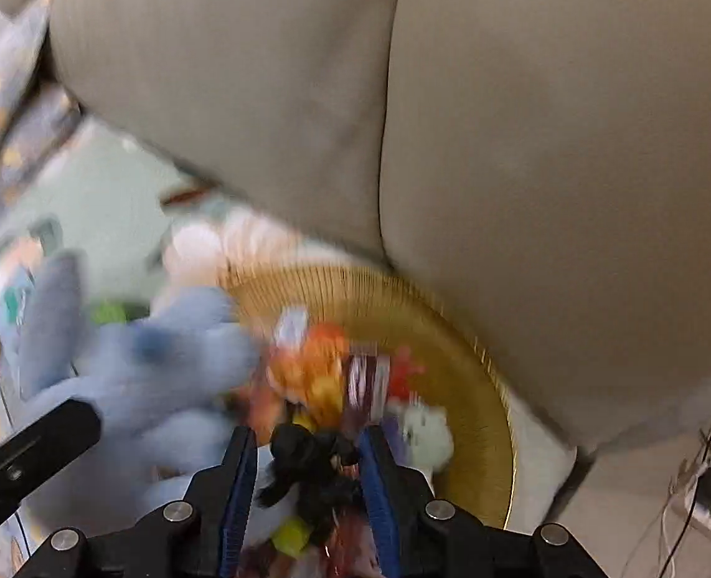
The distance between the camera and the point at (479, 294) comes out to 249 millimetres.
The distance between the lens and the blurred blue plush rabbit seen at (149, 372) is 128 millimetres.
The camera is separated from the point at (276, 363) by 247 millimetres.
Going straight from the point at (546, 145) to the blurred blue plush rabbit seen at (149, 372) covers 196 millimetres.
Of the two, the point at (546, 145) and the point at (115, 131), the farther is the point at (115, 131).
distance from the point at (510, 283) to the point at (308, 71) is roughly 188 millimetres
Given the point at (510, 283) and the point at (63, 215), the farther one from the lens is the point at (63, 215).
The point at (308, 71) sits 231 millimetres from the camera.
